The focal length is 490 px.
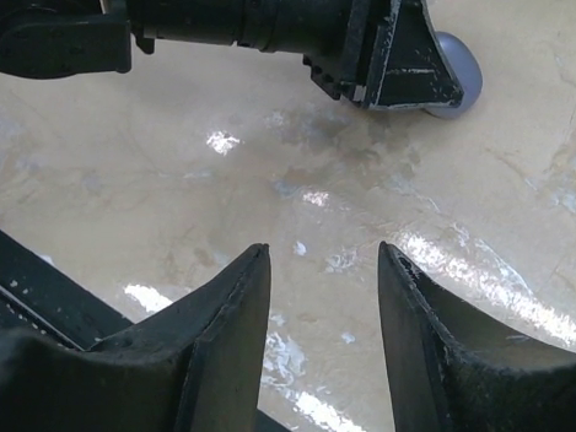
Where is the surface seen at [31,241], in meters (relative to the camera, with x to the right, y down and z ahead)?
(-0.204, 0.020, 0.402)

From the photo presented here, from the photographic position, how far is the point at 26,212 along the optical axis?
409 mm

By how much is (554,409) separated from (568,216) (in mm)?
322

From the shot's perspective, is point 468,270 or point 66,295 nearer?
point 468,270

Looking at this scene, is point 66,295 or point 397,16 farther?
point 66,295

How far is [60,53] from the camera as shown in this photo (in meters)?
0.222

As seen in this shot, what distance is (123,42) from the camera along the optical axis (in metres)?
0.228

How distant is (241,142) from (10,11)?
19.7 cm

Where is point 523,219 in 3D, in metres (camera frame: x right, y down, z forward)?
(0.163, 0.002, 0.321)

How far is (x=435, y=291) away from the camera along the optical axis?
0.101m

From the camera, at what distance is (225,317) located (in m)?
0.090

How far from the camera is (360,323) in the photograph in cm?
33.0

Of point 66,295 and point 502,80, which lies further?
point 66,295

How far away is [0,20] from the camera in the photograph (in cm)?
20.3

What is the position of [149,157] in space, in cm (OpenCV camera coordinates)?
(-11.1, -4.7, 39.6)

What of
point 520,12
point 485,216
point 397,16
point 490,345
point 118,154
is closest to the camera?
point 490,345

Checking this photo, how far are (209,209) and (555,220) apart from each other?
0.249 meters

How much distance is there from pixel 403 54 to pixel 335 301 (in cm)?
16.9

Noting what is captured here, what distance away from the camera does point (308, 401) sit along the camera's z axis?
1.071ft

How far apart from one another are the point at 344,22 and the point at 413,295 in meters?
0.202

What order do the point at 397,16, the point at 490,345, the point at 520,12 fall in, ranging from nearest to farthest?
the point at 490,345
the point at 397,16
the point at 520,12

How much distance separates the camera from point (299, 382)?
331mm
